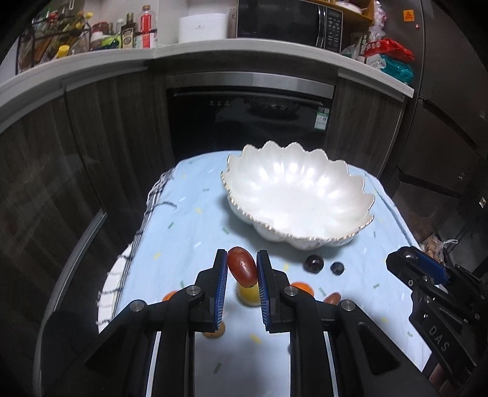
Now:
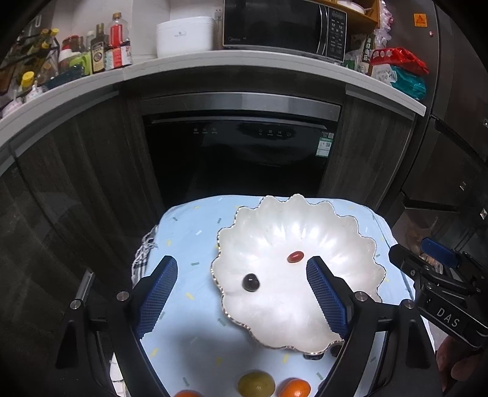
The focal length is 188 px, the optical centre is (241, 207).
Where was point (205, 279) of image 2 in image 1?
[214, 199]
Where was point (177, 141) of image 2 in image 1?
[195, 112]
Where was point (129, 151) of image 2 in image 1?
[152, 118]
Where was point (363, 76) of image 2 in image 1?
[354, 61]
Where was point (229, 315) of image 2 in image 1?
[233, 202]
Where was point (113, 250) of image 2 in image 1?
[127, 199]
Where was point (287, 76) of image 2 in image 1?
[288, 60]
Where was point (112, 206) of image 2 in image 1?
[132, 159]
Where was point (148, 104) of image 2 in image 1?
[172, 79]
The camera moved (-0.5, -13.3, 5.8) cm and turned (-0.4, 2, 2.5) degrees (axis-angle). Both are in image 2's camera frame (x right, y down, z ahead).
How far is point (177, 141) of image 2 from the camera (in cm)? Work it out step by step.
In image 1: (195, 112)
Lens distortion: too large to triangulate
Estimated depth ≈ 51.7 cm
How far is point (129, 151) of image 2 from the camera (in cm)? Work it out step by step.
In image 1: (152, 118)
Lens distortion: too large to triangulate
Estimated depth ≈ 48.7 cm
